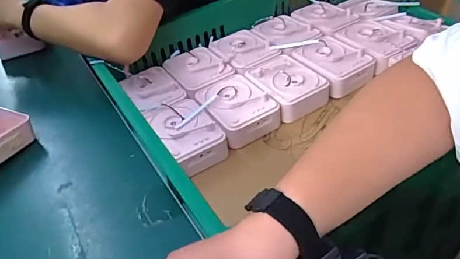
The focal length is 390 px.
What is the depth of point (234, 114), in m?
0.621
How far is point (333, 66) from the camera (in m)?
0.686
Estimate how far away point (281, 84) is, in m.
0.650
